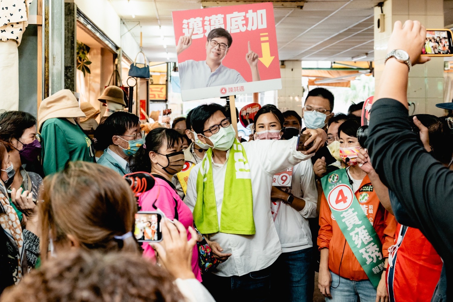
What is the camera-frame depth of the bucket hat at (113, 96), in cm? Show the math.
Opposite edges: (97, 99), (125, 103)
Physical size across the view ~ 38.7 cm
Apparent size = sqrt((125 - 97)**2 + (103 - 99)**2) = 28 px
Focal length ~ 380 px
Depth = focal length * physical size / apparent size = 380 * 38.7 / 28 = 525.2 cm
